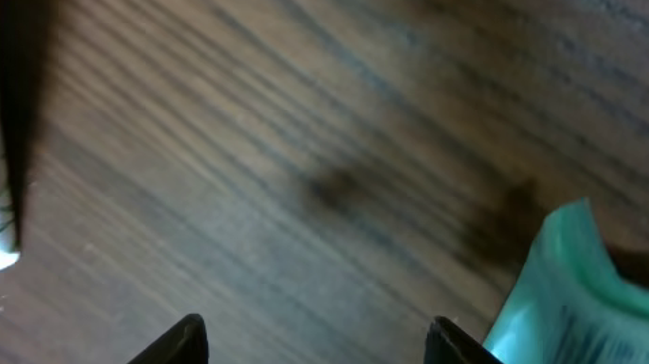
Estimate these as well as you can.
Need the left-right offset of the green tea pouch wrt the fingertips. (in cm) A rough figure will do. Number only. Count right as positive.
+7
